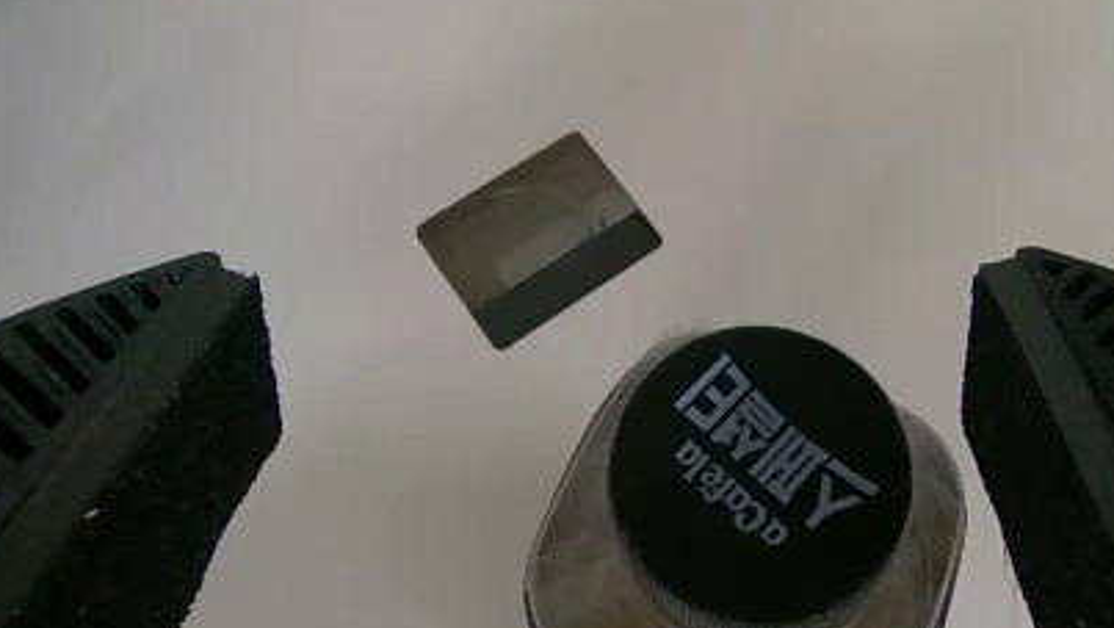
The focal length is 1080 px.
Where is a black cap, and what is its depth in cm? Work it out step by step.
Pixel: (761, 466)
Edge pixels: (609, 486), (910, 486)
Size in the image = 910 − 609 = 301 px
Physical size ≈ 3.9 cm
Distance = focal length × physical size ÷ size in the image = 1080 × 3.9 ÷ 301 = 14.0 cm
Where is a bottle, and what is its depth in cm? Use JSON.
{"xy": [750, 549], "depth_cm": 13.4}
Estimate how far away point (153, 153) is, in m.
0.356
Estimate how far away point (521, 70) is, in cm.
37.0
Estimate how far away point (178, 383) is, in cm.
9.7
